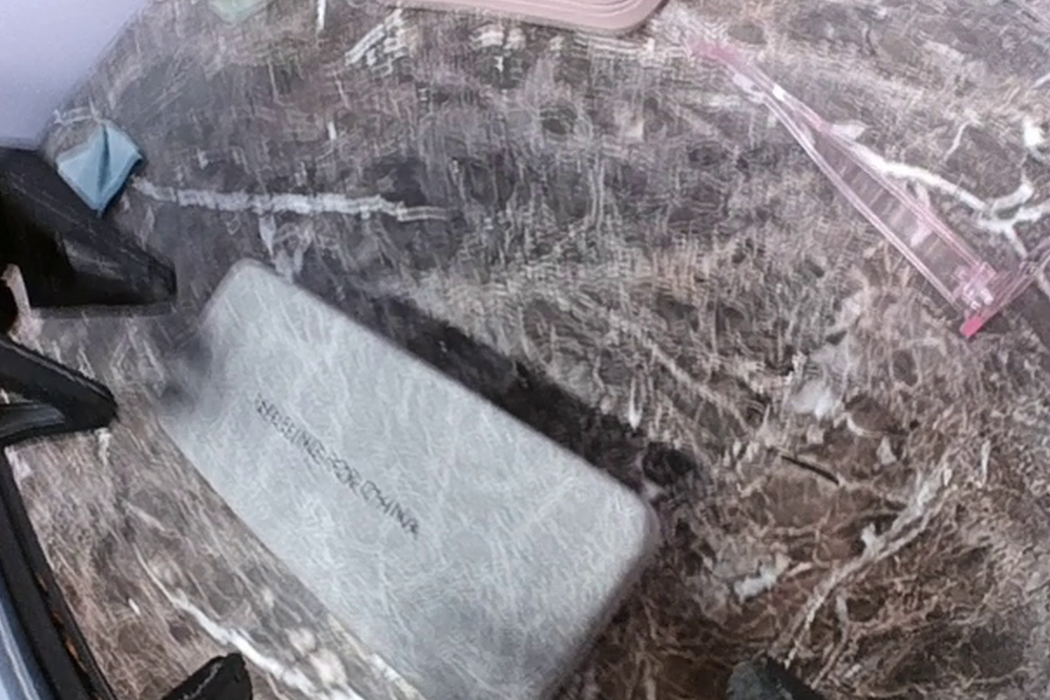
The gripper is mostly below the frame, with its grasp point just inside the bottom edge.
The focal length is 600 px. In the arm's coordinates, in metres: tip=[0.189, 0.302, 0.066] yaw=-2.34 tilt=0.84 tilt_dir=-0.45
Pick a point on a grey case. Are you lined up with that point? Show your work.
Grey case: at (460, 541)
Going straight down, the gripper lands at: (530, 679)
Gap right in the image ≈ -0.016 m
Gap up in the image ≈ 0.031 m
Image right, in the arm's axes = (cos(yaw), sin(yaw)) = (cos(-2.34), sin(-2.34)) = (-0.696, -0.718)
Image up, in the arm's axes = (-sin(yaw), cos(yaw)) = (0.718, -0.696)
Move = gap right × image right + gap up × image up = -0.016 × (-0.696, -0.718) + 0.031 × (0.718, -0.696) = (0.033, -0.010) m
New position = tip + move = (0.189, 0.302) + (0.033, -0.010) = (0.222, 0.292) m
Distance to move = √(0.033² + (-0.010)²) = 0.034 m
Lined up (within 0.02 m)? 0.034 ≥ 0.02, so no
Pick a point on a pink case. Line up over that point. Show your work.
Pink case: at (614, 6)
Going straight down, the gripper lands at: (530, 679)
Gap right in the image ≈ 0.037 m
Gap up in the image ≈ 0.221 m
Image right, in the arm's axes = (cos(yaw), sin(yaw)) = (cos(-2.34), sin(-2.34)) = (-0.696, -0.718)
Image up, in the arm's axes = (-sin(yaw), cos(yaw)) = (0.718, -0.696)
Move = gap right × image right + gap up × image up = 0.037 × (-0.696, -0.718) + 0.221 × (0.718, -0.696) = (0.133, -0.180) m
New position = tip + move = (0.189, 0.302) + (0.133, -0.180) = (0.322, 0.122) m
Distance to move = √(0.133² + (-0.180)²) = 0.224 m
Lined up before moving (within 0.02 m)? 0.224 ≥ 0.02, so no
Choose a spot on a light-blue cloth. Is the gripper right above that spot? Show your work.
Light-blue cloth: at (94, 168)
Going straight down, the gripper lands at: (530, 679)
Gap right in the image ≈ -0.303 m
Gap up in the image ≈ 0.273 m
Image right, in the arm's axes = (cos(yaw), sin(yaw)) = (cos(-2.34), sin(-2.34)) = (-0.696, -0.718)
Image up, in the arm's axes = (-sin(yaw), cos(yaw)) = (0.718, -0.696)
Move = gap right × image right + gap up × image up = -0.303 × (-0.696, -0.718) + 0.273 × (0.718, -0.696) = (0.407, 0.028) m
New position = tip + move = (0.189, 0.302) + (0.407, 0.028) = (0.596, 0.330) m
Distance to move = √(0.407² + 0.028²) = 0.408 m
Lined up (within 0.02 m)? 0.408 ≥ 0.02, so no
